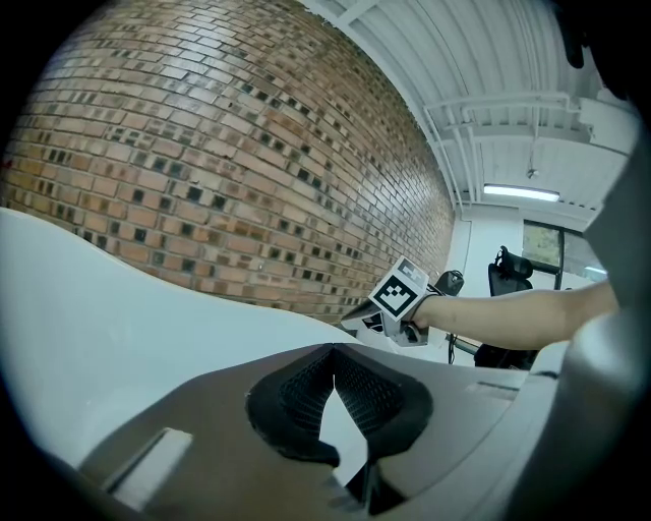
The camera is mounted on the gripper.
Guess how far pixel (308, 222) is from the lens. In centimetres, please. Approximately 66.3cm
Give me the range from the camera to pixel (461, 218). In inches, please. Approximately 96.2in
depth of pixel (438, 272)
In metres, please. Approximately 2.231m
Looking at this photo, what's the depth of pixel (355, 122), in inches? Approximately 27.2in
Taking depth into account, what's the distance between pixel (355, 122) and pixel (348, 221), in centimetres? Approximately 59.1cm
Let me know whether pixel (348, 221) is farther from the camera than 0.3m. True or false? True
